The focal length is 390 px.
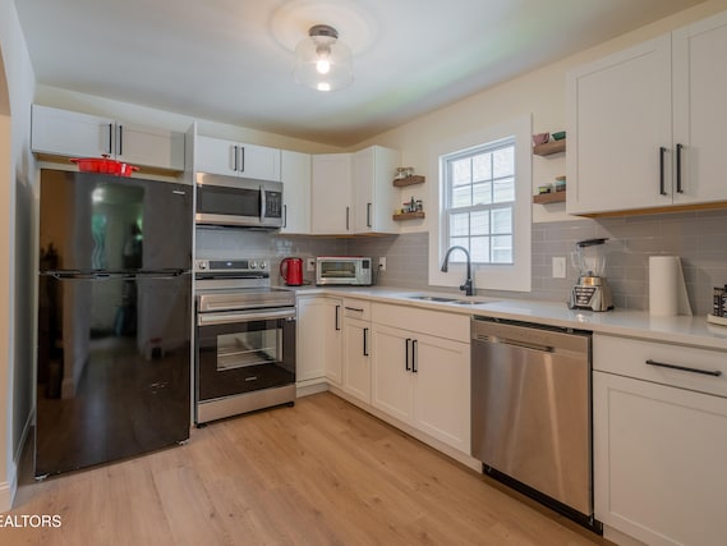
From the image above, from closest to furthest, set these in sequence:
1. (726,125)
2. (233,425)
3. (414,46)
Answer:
(726,125) → (414,46) → (233,425)

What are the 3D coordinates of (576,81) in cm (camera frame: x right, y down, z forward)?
(111, -99, 203)

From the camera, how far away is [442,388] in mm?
2339

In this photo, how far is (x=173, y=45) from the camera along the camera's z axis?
2242mm

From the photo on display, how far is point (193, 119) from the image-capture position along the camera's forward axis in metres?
3.34

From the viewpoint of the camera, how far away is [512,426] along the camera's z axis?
1941 mm

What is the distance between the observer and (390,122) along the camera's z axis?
11.5 feet

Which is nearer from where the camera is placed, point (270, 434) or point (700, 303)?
point (700, 303)

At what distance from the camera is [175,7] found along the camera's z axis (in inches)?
75.1

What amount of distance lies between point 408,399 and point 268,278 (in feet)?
5.83

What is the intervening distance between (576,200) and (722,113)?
24.6 inches

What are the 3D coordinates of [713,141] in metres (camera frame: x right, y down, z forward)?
(1.44, -0.54, 1.63)

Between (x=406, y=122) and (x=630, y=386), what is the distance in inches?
107

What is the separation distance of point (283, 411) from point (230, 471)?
33.2 inches

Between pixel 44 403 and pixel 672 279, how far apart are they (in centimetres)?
322

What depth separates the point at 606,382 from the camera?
64.5 inches

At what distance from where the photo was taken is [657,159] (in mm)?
1771

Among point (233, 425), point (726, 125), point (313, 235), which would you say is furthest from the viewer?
point (313, 235)

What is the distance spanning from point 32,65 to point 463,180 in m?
3.04

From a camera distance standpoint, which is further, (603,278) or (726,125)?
(603,278)

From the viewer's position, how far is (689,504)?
4.71 ft

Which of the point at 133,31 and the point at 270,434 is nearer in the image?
the point at 133,31

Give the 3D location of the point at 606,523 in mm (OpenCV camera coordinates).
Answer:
(1021, 1055, 1652)
